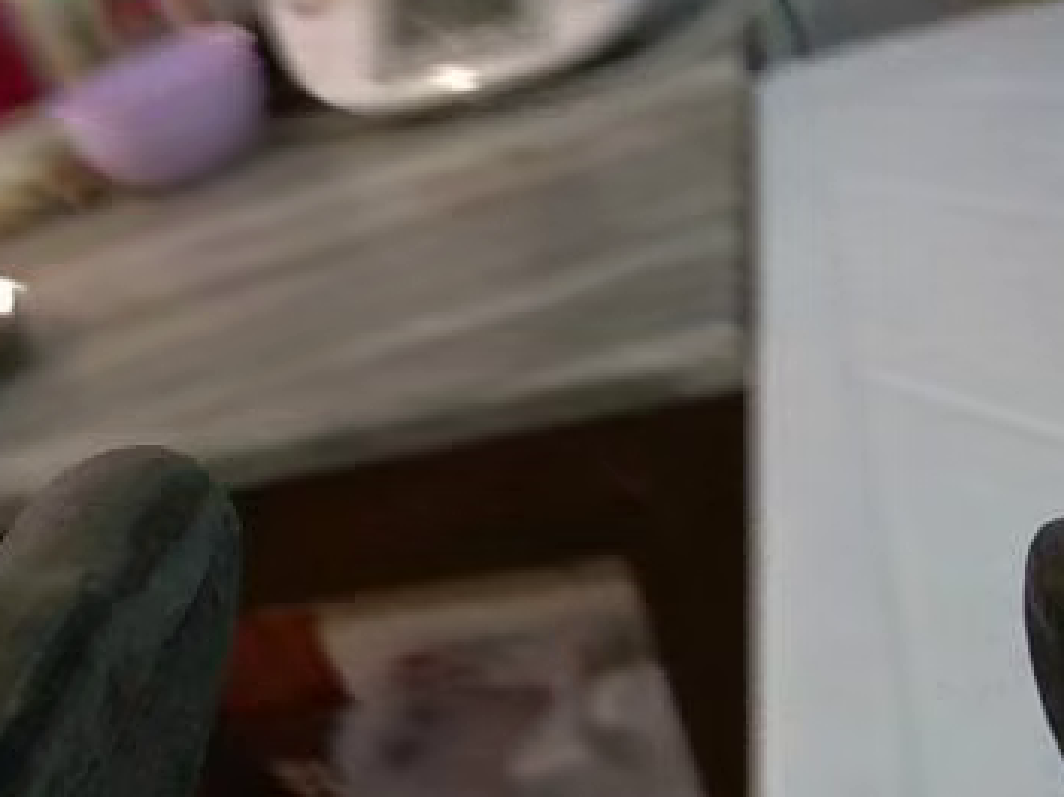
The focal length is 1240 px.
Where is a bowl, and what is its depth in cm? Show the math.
Pixel: (168, 110)
Endpoints: (77, 151), (262, 74)
Apparent size = √((262 - 77)² + (151 - 74)²) = 200 px
Actual size ≈ 13.4 cm
Distance from the camera = focal length × actual size / apparent size = 1240 × 13.4 / 200 = 83.1 cm
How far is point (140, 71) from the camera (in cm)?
85.2
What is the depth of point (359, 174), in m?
0.737
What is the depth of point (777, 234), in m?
0.473
